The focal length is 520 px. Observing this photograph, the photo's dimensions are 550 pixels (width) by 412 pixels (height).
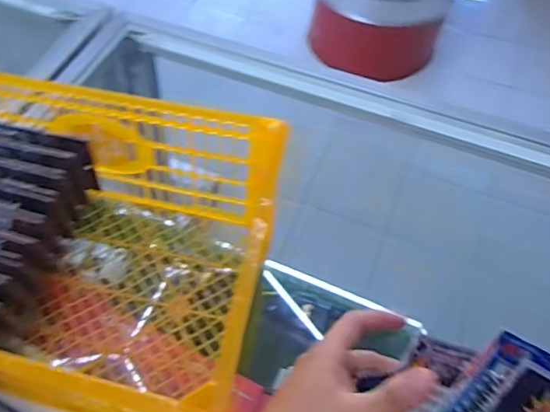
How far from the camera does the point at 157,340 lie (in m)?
0.550

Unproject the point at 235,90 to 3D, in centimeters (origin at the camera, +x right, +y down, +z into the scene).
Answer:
(-14.9, -42.1, 185.3)

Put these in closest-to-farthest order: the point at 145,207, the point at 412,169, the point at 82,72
the point at 145,207 → the point at 82,72 → the point at 412,169

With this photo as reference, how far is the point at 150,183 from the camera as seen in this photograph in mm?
603

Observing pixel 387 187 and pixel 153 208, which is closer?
pixel 153 208

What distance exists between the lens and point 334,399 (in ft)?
1.241

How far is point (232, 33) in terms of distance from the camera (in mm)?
2432

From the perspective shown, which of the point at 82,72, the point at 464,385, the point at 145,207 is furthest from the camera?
the point at 82,72

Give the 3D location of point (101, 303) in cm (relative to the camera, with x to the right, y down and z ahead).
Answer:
(-19.6, 10.9, 56.6)

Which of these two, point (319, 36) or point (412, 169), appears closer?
point (412, 169)

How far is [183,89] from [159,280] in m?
1.384

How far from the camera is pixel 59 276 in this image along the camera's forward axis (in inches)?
22.73

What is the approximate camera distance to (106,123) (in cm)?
53.1

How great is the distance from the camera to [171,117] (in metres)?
0.510

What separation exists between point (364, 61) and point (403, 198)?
2.139ft

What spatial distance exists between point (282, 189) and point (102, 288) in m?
1.408

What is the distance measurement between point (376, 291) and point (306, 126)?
0.620 metres

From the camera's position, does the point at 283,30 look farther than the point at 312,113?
Yes

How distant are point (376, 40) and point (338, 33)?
16.6cm

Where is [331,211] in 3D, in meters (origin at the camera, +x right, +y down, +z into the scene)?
(0.190, 0.013, 1.887)

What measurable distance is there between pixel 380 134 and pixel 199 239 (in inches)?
52.04

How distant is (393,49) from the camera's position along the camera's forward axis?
207.5cm

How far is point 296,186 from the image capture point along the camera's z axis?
76.19 inches
